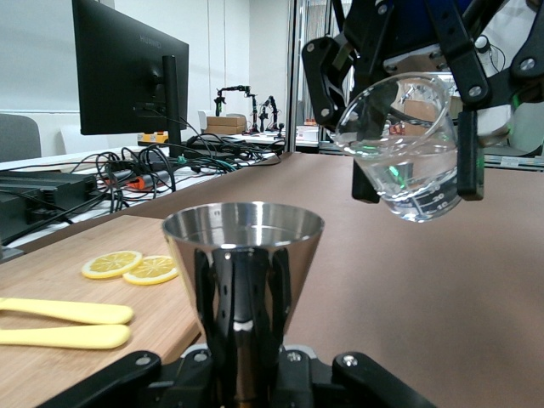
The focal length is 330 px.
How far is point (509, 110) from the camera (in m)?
0.169
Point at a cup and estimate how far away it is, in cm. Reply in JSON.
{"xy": [408, 152], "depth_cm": 18.9}
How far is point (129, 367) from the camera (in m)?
0.109
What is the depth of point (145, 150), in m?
0.805
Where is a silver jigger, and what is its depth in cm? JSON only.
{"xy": [243, 254], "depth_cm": 7.6}
